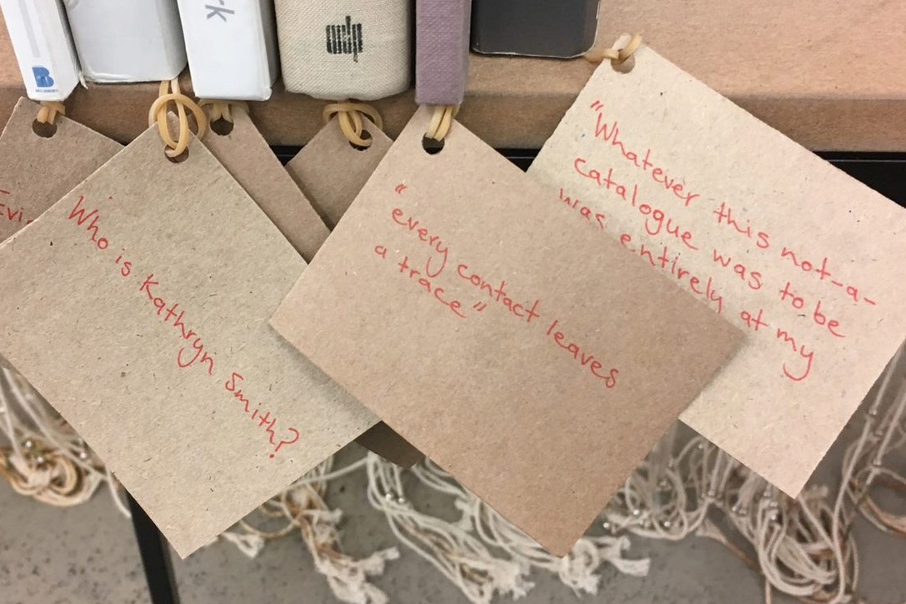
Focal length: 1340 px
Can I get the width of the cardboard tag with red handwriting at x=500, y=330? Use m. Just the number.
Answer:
0.078
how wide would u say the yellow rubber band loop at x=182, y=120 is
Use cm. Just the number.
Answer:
1.6
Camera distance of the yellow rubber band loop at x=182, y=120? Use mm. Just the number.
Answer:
371
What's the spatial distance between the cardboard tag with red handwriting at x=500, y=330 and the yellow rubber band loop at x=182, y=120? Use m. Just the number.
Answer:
0.107
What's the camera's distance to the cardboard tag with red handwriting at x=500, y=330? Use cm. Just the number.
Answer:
38.5
